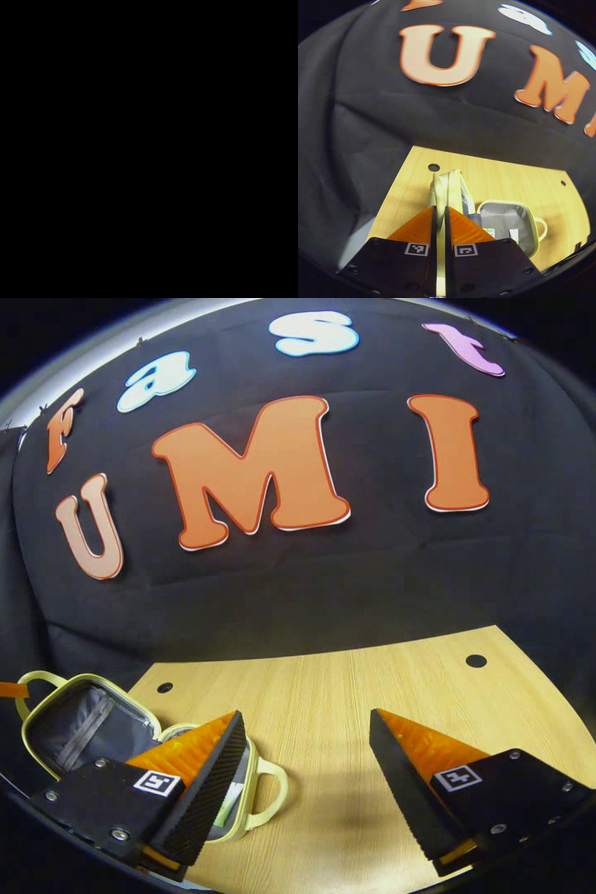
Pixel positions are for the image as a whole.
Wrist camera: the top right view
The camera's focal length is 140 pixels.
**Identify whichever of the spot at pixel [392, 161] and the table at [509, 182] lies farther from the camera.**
That would be the spot at pixel [392, 161].

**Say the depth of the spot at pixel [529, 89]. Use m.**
The camera is 0.399 metres from the spot at pixel [529, 89].

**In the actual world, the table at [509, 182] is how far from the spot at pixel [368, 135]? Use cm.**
The distance is about 77.9 centimetres.

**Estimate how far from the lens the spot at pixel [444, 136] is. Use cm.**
Maybe 63.3 centimetres.

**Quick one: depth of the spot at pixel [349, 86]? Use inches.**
16.9 inches, roughly.

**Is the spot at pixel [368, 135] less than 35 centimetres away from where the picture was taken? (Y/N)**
N

